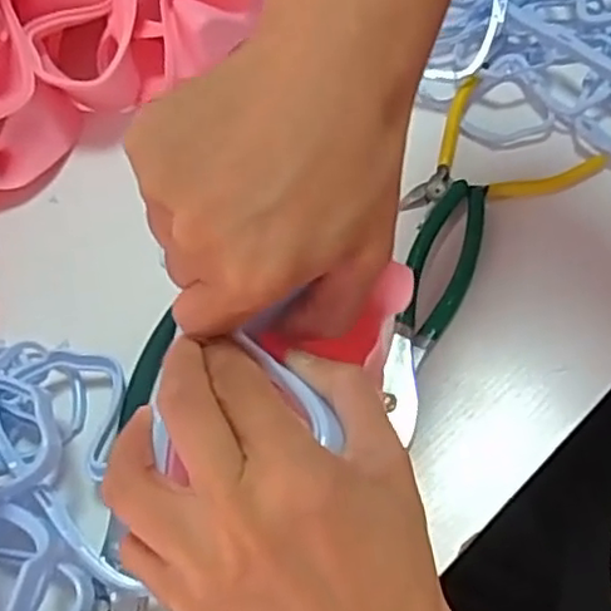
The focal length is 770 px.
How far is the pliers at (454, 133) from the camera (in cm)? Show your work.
Opposite edges: (400, 208), (606, 162)
True size across the view ~ 13.9 cm
Size in the image = sqrt((606 - 400)**2 + (208 - 162)**2) = 211 px
Depth = focal length * true size / size in the image = 770 * 13.9 / 211 = 50.7 cm
